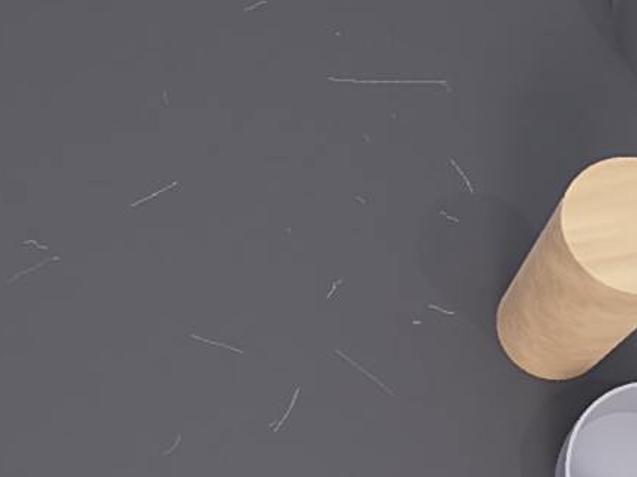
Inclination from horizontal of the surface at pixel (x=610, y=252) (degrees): 0
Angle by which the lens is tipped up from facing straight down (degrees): 22
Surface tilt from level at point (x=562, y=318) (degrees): 90
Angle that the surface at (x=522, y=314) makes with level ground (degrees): 90
